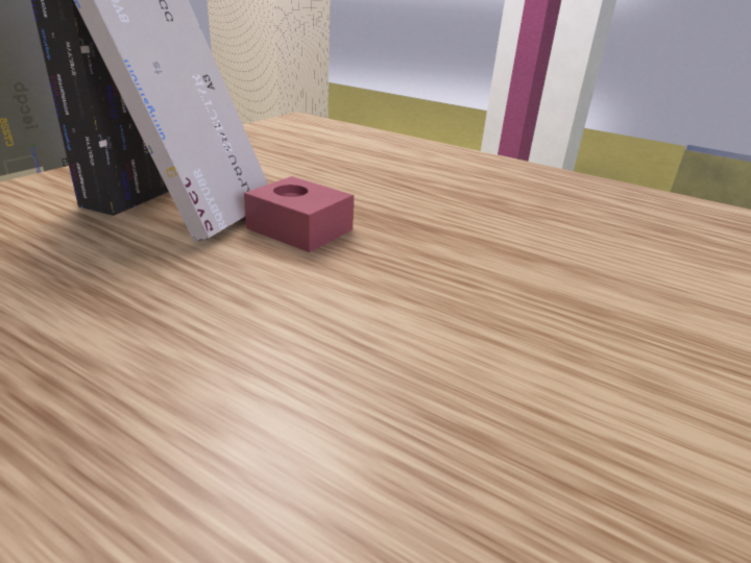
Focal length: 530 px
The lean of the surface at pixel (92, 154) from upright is 0 degrees.
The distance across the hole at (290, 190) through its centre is 2.7 cm.
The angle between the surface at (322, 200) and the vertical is 90 degrees.
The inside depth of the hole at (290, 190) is 0.7 cm.
